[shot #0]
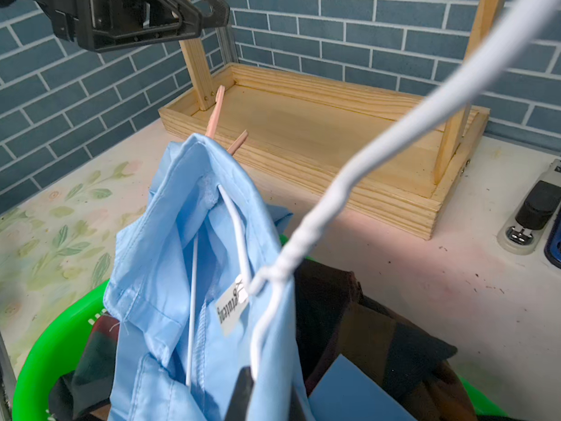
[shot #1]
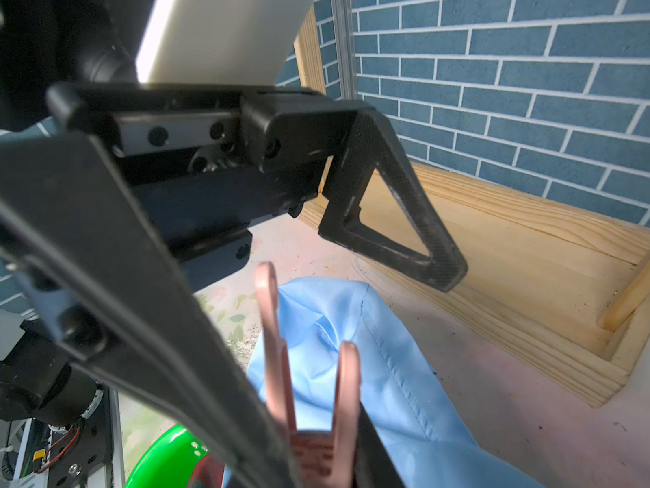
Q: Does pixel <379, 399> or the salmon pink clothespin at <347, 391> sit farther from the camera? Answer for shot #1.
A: Pixel <379, 399>.
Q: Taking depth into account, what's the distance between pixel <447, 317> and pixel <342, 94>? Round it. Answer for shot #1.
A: ~60 centimetres.
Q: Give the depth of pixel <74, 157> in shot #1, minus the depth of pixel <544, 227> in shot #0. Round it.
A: -33 centimetres.
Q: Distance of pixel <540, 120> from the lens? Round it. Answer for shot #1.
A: ~47 centimetres.
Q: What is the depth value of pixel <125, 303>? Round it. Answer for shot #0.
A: ~21 centimetres.
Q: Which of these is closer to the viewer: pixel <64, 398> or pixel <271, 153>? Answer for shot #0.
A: Pixel <64, 398>.
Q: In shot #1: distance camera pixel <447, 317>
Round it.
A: ~39 centimetres.
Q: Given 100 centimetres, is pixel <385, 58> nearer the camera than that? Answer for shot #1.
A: Yes.
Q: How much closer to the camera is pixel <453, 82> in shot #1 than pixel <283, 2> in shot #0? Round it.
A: 13 centimetres.
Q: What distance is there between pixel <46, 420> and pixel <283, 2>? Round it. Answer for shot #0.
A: ~76 centimetres.
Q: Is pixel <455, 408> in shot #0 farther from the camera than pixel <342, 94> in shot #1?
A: No.
